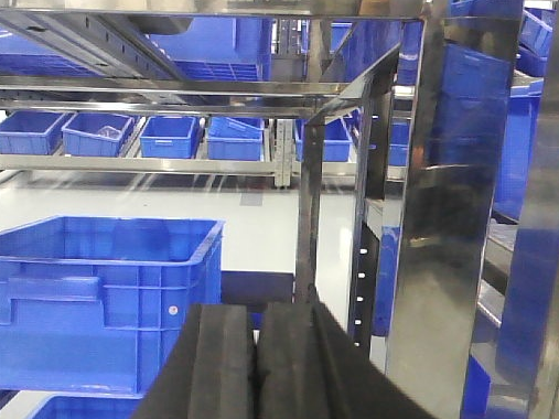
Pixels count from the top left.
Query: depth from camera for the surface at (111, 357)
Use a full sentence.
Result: Looking through the camera, the surface at (111, 357) is about 25.0 inches away.
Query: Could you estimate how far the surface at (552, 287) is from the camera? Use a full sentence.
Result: In camera coordinates, the surface at (552, 287) has a depth of 10.7 inches.
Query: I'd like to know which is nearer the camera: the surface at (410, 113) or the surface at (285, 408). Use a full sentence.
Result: In this photo, of the surface at (410, 113) and the surface at (285, 408), the one closer to the camera is the surface at (285, 408).
